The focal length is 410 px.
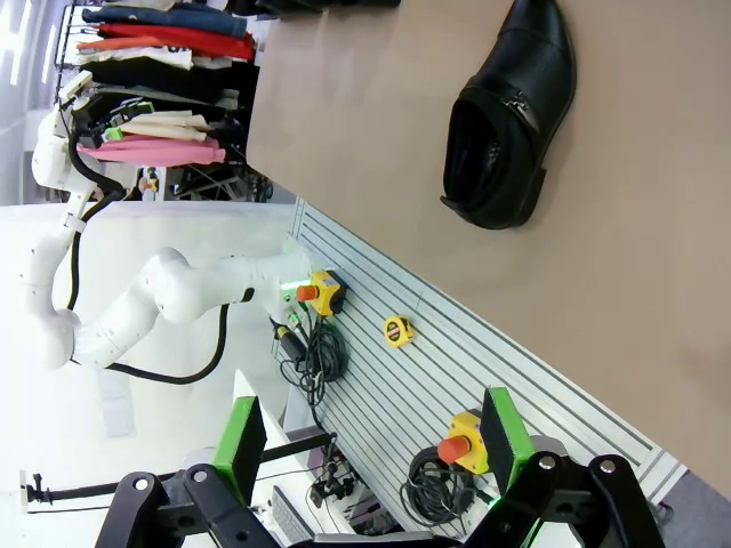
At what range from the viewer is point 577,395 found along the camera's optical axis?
510 mm

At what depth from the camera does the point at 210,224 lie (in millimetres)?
1949

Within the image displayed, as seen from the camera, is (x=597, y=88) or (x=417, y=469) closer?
(x=597, y=88)

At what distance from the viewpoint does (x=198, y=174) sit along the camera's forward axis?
346.7 cm

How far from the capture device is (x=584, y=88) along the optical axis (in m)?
0.34

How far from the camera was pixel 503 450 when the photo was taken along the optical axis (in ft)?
0.36

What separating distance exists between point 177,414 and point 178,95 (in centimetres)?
164.8

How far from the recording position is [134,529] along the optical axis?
0.07 m

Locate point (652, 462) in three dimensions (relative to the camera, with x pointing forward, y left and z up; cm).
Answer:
(41.1, -37.4, -23.8)

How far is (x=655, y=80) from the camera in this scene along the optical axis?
28.2cm

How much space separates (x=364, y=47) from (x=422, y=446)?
744 mm

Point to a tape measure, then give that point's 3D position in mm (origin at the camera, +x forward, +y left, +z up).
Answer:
[399, 331], at (782, -62, -97)

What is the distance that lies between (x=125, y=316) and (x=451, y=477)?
753mm

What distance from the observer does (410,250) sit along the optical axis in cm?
57.0

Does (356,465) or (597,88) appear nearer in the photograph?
(597,88)

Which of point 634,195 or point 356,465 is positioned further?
point 356,465

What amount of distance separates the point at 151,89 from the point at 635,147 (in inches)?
70.50

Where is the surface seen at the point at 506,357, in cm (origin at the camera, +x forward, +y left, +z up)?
(61.1, -21.7, -12.0)
